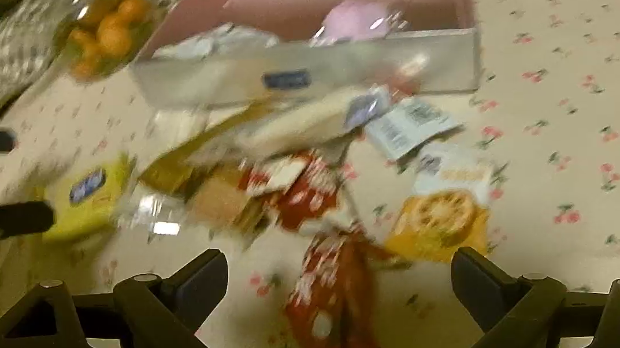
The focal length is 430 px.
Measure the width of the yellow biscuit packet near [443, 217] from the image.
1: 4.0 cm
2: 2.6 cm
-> 1
